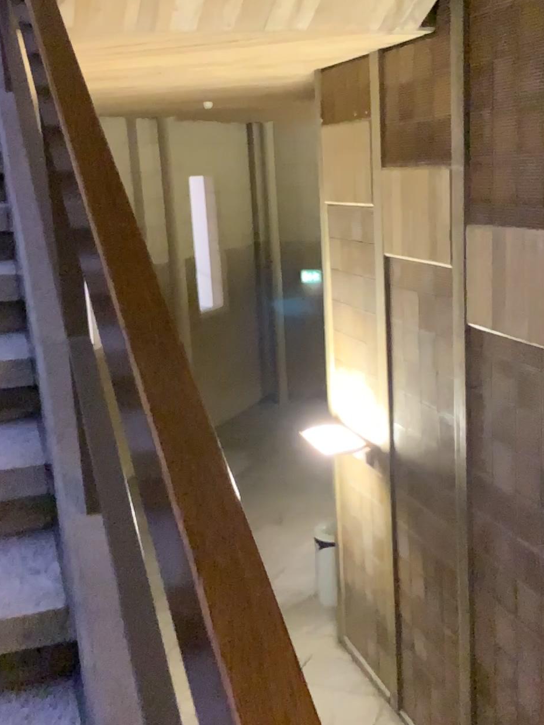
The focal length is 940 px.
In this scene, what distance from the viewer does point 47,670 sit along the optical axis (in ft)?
5.38

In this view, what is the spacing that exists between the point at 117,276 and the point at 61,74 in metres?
0.52

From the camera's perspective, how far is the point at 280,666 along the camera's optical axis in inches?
20.4

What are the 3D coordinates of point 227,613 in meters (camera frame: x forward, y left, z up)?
(0.55, 0.03, -0.15)

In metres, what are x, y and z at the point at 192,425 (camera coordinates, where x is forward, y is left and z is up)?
(0.70, 0.06, -0.05)

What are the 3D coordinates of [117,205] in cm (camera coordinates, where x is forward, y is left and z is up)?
(98, 16, 16)

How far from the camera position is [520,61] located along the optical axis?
456 centimetres

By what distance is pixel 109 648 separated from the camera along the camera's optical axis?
52.0 inches

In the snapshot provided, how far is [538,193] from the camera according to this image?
4.55 meters

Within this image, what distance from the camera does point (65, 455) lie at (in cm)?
169

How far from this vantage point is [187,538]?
63 cm

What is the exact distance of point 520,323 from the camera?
481cm

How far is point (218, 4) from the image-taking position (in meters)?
4.84
